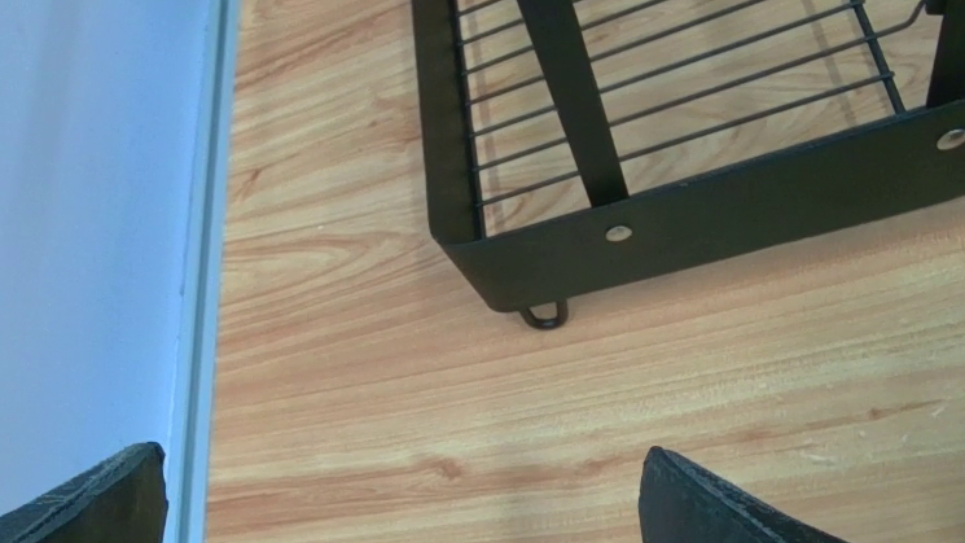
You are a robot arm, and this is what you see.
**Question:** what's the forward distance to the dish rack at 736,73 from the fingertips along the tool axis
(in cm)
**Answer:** 23.0 cm

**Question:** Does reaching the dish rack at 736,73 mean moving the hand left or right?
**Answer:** Right

